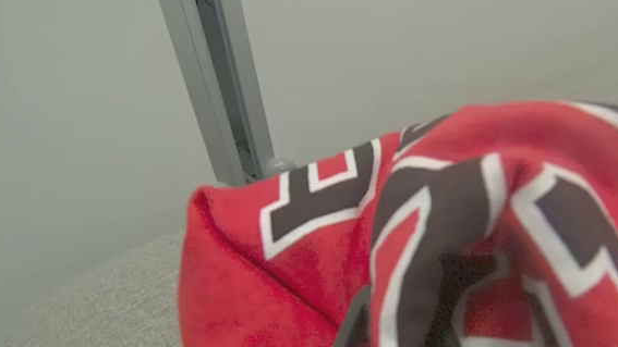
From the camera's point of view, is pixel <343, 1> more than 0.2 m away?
yes
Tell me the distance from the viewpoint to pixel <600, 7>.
0.719 m
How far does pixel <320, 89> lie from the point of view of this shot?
0.615 m
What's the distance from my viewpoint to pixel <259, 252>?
0.101 m
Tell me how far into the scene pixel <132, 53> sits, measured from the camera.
0.522 m
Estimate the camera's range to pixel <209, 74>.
0.557 m
